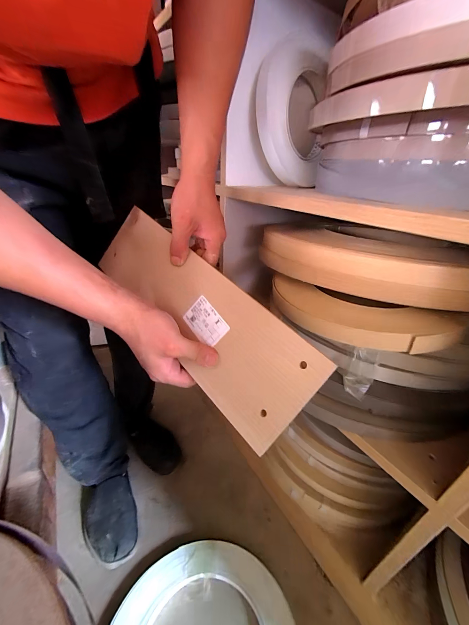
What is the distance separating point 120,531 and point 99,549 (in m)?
0.043

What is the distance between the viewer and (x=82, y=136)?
1.106 ft

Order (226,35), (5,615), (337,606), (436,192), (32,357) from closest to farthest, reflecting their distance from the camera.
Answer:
(5,615) → (226,35) → (436,192) → (32,357) → (337,606)

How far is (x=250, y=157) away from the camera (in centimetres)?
51.8

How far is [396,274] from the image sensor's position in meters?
0.271

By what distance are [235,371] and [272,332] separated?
5.8 cm

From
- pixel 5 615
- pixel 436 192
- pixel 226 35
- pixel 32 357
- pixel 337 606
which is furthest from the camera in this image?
pixel 337 606

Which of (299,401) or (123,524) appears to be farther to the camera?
(123,524)

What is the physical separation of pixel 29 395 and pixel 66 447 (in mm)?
137

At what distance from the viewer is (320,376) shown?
23.8 centimetres

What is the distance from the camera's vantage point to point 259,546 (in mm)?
539

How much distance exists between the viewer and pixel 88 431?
19.55 inches

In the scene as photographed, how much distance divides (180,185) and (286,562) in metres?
0.727

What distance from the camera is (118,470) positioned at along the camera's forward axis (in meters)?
0.580

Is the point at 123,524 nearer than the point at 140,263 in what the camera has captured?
No

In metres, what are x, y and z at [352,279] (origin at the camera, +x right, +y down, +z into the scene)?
(0.138, -0.039, 0.295)

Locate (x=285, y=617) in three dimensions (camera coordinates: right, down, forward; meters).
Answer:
(0.089, 0.529, 0.436)

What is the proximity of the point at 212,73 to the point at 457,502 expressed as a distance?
1.718ft

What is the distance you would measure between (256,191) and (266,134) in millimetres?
88

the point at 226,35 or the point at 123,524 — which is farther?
the point at 123,524

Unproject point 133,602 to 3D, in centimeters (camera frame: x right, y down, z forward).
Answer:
(-18.0, 51.7, 44.7)

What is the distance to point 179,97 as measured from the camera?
294 mm

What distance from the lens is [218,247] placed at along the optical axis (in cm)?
33.5
